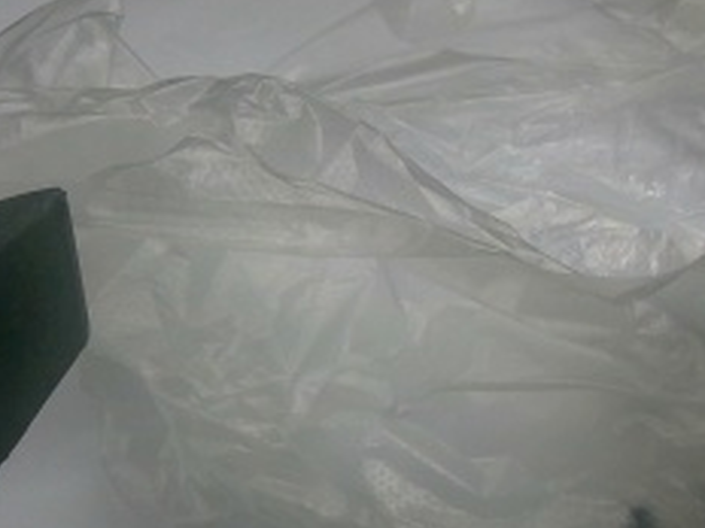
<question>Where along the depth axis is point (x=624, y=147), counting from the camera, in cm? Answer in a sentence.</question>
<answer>Point (x=624, y=147) is at a depth of 26.2 cm.</answer>
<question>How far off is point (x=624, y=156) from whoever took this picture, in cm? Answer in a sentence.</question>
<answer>Point (x=624, y=156) appears at a camera distance of 25.8 cm.</answer>
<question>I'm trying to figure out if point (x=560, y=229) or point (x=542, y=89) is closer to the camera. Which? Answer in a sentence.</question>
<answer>Of point (x=560, y=229) and point (x=542, y=89), the shallower in depth is point (x=560, y=229).</answer>
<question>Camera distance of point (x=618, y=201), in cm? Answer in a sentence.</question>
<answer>Seen from the camera, point (x=618, y=201) lies at a depth of 24.0 cm.</answer>
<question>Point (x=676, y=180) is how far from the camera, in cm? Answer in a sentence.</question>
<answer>From where the picture was taken, point (x=676, y=180) is about 24.8 cm away.</answer>
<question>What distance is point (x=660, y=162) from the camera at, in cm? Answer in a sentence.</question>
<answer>Relative to the camera, point (x=660, y=162) sits at a depth of 25.6 cm.</answer>
